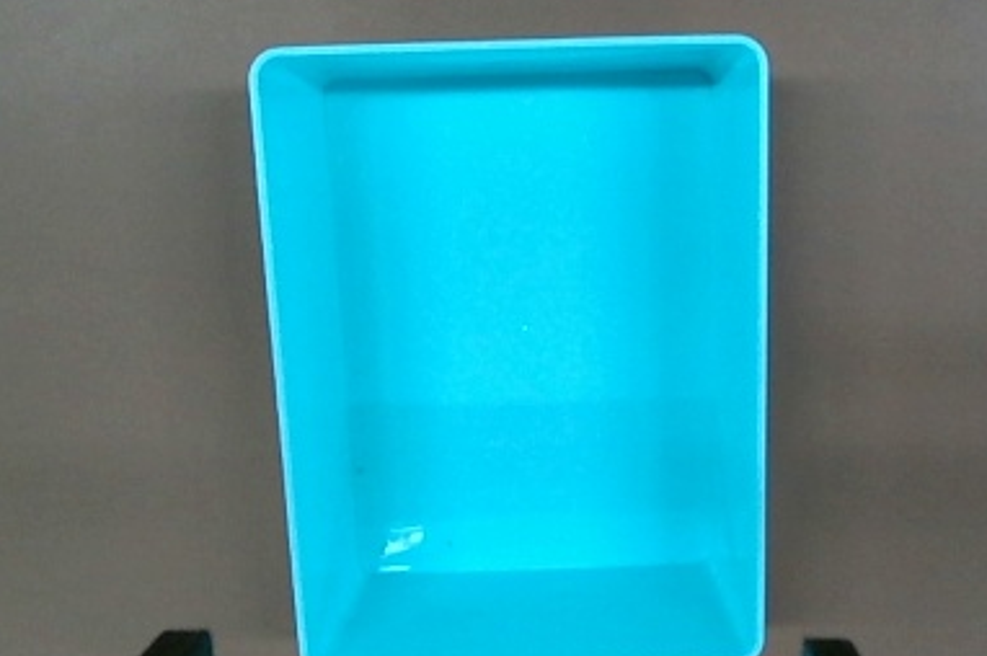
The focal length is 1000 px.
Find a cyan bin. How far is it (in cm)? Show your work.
Position in the image: (523, 55)
Opposite edges: (275, 365), (769, 350)
Apparent size = √((769 - 275)² + (365 - 350)²) = 494 px
Real size ≈ 24.2 cm
Distance = focal length · real size / apparent size = 1000 · 24.2 / 494 = 49.0 cm
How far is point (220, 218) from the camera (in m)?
0.574
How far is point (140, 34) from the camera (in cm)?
55.5
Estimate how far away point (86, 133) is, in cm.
56.4
